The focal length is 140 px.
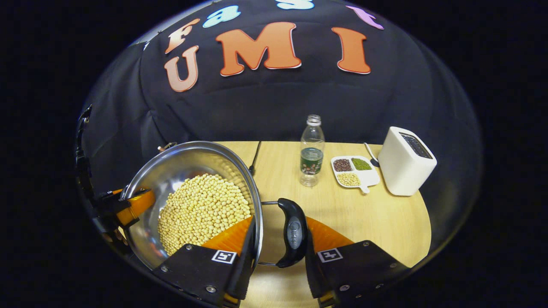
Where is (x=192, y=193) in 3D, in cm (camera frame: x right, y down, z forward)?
(-12.5, 4.7, 20.0)

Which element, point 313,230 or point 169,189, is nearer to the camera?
point 313,230

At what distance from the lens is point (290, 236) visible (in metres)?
0.10

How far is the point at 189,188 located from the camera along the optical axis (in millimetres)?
207

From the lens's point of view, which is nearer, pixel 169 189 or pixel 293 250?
pixel 293 250

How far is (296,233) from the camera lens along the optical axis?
0.10 metres

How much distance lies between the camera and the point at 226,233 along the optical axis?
3.80 inches

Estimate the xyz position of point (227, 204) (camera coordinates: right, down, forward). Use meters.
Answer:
(-0.059, 0.058, 0.183)

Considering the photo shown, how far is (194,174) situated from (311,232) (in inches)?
8.34

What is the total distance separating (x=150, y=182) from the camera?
0.618 ft

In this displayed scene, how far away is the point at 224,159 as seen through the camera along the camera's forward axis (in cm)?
18.1

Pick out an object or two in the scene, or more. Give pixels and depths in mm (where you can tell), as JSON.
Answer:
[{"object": "cable", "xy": [251, 170]}, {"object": "white toaster", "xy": [406, 160]}, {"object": "pot", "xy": [188, 158], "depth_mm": 207}, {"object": "wooden table", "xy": [376, 218]}, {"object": "water bottle", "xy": [311, 149]}]

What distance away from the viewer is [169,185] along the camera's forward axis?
213 millimetres

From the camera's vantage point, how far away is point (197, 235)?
0.501ft

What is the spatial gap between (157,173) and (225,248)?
0.22 metres

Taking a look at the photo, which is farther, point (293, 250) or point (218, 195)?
point (218, 195)

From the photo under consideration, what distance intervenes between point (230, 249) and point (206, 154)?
161 mm

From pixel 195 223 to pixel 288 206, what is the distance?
0.14m
